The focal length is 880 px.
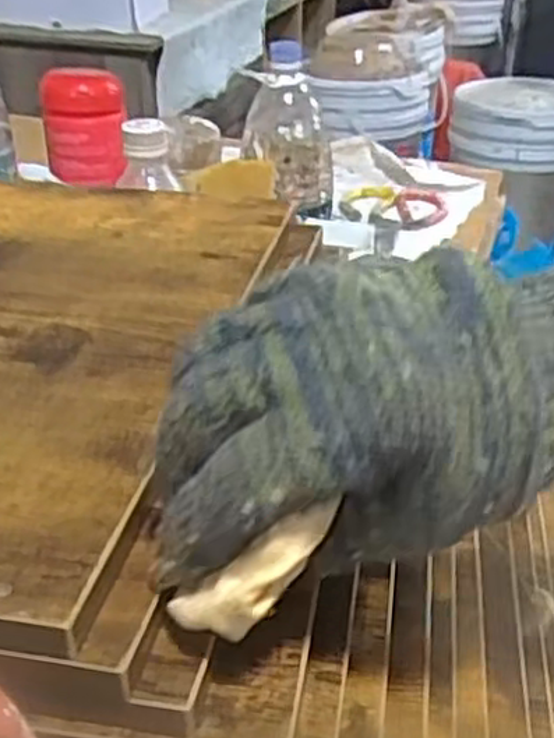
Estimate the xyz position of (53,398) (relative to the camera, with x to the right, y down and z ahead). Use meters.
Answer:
(-0.079, 0.011, 0.316)

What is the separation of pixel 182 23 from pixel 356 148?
945mm

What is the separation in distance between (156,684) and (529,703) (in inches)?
7.20

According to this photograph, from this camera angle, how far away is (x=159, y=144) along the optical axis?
64.4cm

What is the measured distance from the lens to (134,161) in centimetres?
64.6

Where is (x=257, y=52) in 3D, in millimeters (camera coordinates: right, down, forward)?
(-48, -736, 2301)

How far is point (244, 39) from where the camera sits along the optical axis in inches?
88.13

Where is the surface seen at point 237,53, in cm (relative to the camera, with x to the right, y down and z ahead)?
(-9.0, -69.6, 218.6)

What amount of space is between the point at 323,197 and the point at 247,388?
2.609 feet

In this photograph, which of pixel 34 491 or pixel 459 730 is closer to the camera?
pixel 34 491

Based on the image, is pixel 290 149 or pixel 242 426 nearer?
pixel 242 426

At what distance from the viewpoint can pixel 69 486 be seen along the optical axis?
0.269 meters

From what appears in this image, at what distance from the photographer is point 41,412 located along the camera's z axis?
12.10 inches

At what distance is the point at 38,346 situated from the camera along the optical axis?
35.1 cm

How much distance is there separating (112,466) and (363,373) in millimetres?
100

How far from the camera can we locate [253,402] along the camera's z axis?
8.84 inches

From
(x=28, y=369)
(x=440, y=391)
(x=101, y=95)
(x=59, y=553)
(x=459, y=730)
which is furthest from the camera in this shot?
(x=101, y=95)

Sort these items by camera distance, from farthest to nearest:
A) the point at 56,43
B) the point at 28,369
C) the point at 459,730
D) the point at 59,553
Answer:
the point at 56,43 > the point at 28,369 > the point at 459,730 > the point at 59,553

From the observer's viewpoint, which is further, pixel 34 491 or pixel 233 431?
pixel 34 491

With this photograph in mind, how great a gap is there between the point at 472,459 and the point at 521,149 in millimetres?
1894

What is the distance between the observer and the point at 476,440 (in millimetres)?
222

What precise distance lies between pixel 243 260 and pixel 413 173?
77.0cm

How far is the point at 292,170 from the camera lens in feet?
3.228
